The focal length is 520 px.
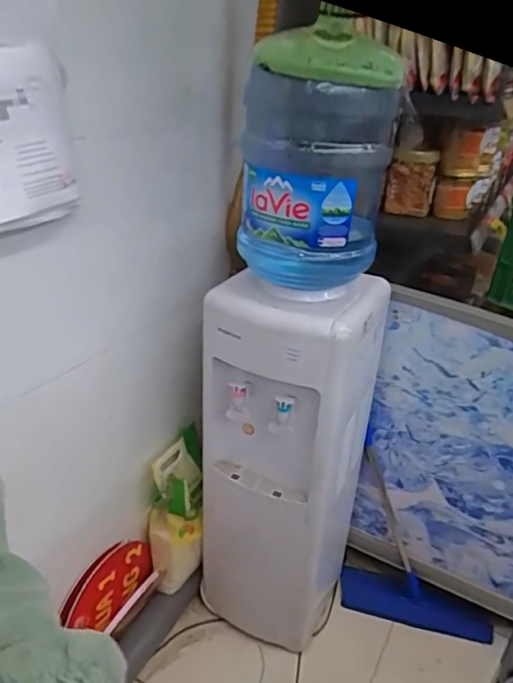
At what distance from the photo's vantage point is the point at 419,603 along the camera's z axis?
142.6 cm

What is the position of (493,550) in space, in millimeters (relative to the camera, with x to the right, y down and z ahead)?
(568, 501, 1256)

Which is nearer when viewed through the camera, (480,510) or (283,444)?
(283,444)

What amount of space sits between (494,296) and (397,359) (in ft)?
0.815

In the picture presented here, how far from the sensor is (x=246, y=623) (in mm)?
1340

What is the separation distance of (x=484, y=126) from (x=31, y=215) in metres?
0.899

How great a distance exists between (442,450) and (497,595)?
1.371ft

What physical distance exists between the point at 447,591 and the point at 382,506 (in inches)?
11.52

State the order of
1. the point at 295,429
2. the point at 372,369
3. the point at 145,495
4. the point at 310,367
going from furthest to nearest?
the point at 145,495
the point at 372,369
the point at 295,429
the point at 310,367

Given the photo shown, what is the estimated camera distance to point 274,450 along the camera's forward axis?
109.1cm

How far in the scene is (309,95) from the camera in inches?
36.04

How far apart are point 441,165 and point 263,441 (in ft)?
2.337

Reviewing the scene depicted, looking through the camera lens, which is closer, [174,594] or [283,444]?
[283,444]

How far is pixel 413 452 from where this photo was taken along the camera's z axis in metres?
1.268

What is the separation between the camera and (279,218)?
90.3 centimetres

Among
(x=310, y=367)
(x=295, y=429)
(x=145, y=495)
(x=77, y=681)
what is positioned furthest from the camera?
(x=145, y=495)

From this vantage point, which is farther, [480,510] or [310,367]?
[480,510]

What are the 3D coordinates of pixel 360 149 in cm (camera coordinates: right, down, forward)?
(16.2, -30.0, 82.0)

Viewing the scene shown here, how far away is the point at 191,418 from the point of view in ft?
4.031

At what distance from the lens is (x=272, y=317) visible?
3.109ft

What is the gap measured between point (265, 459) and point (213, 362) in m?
0.237

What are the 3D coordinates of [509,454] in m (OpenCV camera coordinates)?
(0.552, 0.248, 1.146)

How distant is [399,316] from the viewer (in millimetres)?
1142
